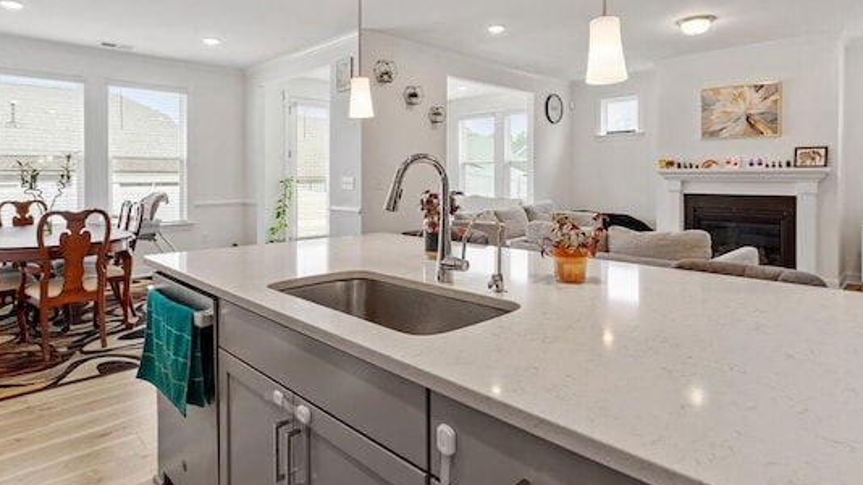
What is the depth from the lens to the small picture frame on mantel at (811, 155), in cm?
519.1
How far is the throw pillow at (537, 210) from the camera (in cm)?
635.2
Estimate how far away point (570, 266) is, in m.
1.644
